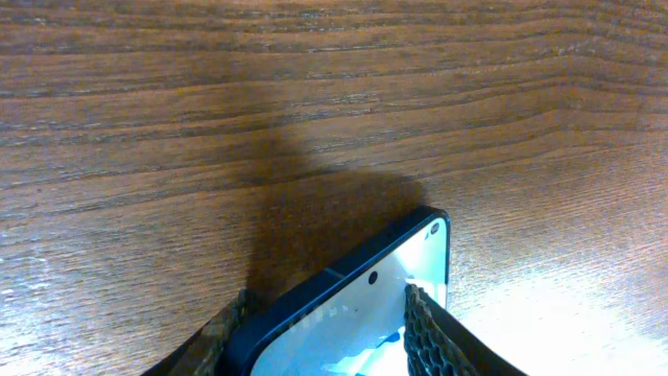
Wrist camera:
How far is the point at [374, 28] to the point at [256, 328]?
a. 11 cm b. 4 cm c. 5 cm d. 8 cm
d. 8 cm

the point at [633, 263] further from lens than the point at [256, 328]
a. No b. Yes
b. Yes

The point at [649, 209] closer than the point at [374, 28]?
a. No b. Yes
a. No

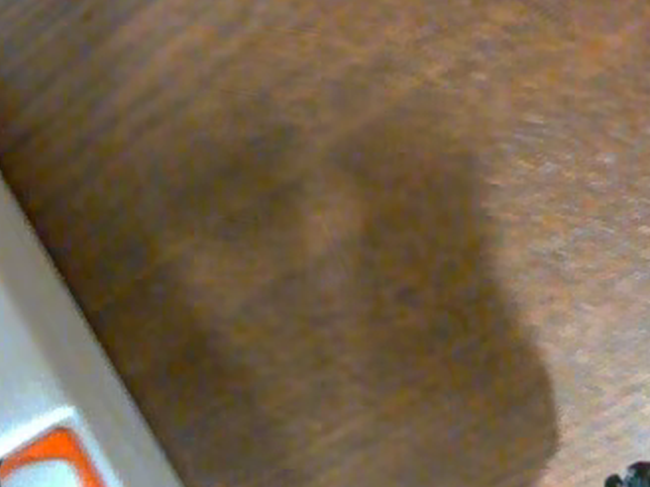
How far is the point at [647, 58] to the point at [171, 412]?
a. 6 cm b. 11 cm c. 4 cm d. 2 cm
b. 11 cm

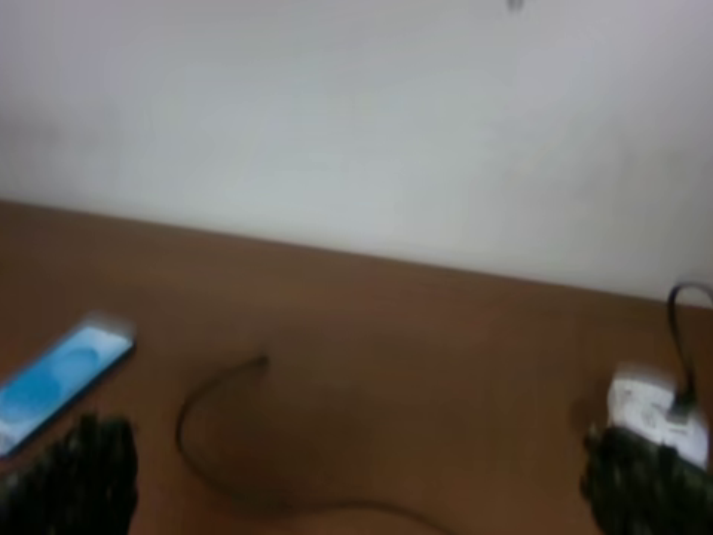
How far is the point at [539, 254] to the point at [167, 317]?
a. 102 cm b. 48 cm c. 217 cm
b. 48 cm

